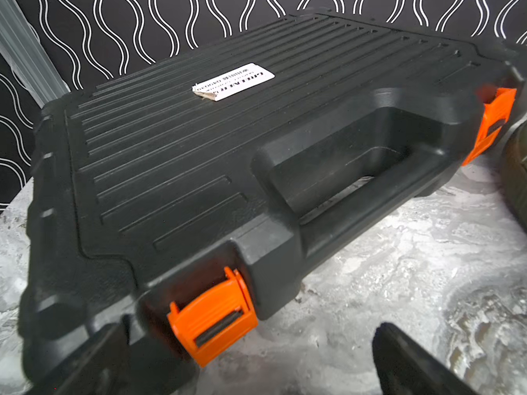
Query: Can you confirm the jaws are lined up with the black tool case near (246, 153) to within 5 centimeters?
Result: yes
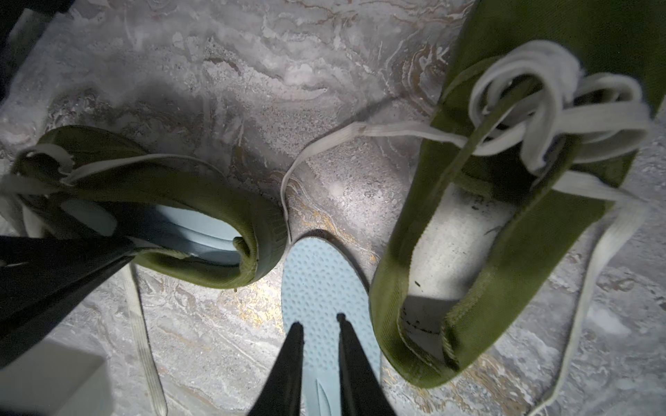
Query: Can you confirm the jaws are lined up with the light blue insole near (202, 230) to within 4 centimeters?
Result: no
